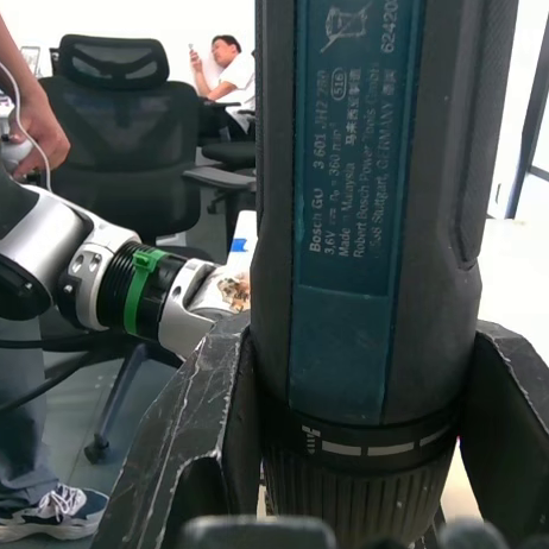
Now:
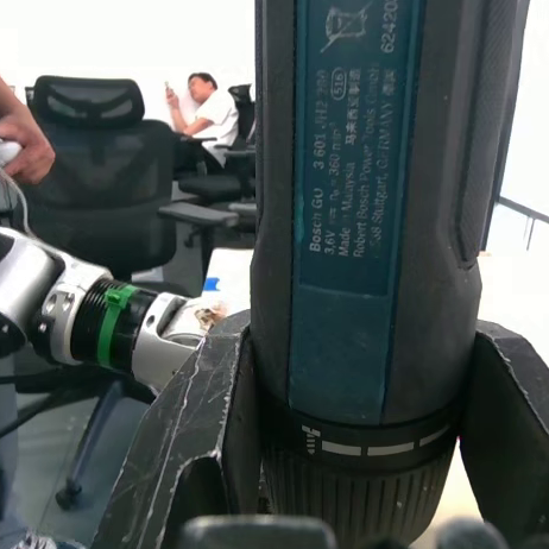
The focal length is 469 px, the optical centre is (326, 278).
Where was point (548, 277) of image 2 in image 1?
out of view
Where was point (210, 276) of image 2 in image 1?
[238, 237]
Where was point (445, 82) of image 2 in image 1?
on the gripper
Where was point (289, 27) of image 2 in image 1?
on the gripper
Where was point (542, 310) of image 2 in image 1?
out of view
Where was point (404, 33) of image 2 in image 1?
on the gripper
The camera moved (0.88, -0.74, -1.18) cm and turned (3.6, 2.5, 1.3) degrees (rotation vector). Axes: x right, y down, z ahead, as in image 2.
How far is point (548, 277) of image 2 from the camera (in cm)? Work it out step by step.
Match in image 1: out of view, so can't triangulate
Depth by eye ≈ 63.4 cm
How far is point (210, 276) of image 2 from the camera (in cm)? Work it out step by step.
Match in image 1: (238, 237)
Lens distortion: small
Corrected for the turn = (238, 237) rotated by (-3.6, -2.5, -1.3) degrees = (216, 269)
Disparity in y = 269 − 276 = -7 px, too small to triangulate
Depth by eye ≈ 56.1 cm
